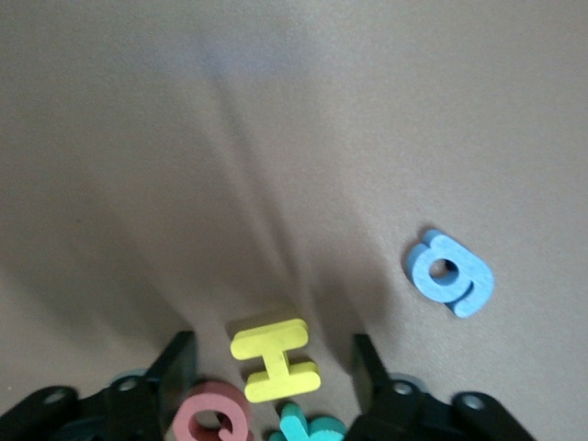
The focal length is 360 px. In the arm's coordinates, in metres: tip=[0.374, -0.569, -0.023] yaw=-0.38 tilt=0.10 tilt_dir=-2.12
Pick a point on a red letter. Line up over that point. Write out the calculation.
Red letter: pixel (214, 418)
Spot straight below the gripper: (274, 359)
Error right in the picture ≈ -0.026 m
Error up in the picture ≈ -0.021 m
Picture right, in the arm's axes = (cos(yaw), sin(yaw)) = (cos(-0.38), sin(-0.38)) = (0.929, -0.371)
Picture up, in the arm's axes = (-sin(yaw), cos(yaw)) = (0.371, 0.929)
Move = error right · picture right + error up · picture up = -0.026 · (0.929, -0.371) + (-0.021) · (0.371, 0.929) = (-0.032, -0.010) m
New position = tip + move = (0.374, -0.569) + (-0.032, -0.010) = (0.342, -0.579) m
Distance to move = √((-0.032)² + (-0.010)²) = 0.034 m
Lined up already (within 0.02 m)? 0.034 ≥ 0.02, so no
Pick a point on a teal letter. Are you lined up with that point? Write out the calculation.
Teal letter: pixel (307, 428)
Spot straight below the gripper: (274, 359)
Error right in the picture ≈ 0.015 m
Error up in the picture ≈ -0.023 m
Picture right, in the arm's axes = (cos(yaw), sin(yaw)) = (cos(-0.38), sin(-0.38)) = (0.929, -0.371)
Picture up, in the arm's axes = (-sin(yaw), cos(yaw)) = (0.371, 0.929)
Move = error right · picture right + error up · picture up = 0.015 · (0.929, -0.371) + (-0.023) · (0.371, 0.929) = (0.005, -0.027) m
New position = tip + move = (0.374, -0.569) + (0.005, -0.027) = (0.379, -0.596) m
Distance to move = √(0.005² + (-0.027)²) = 0.027 m
Lined up (within 0.02 m)? 0.027 ≥ 0.02, so no
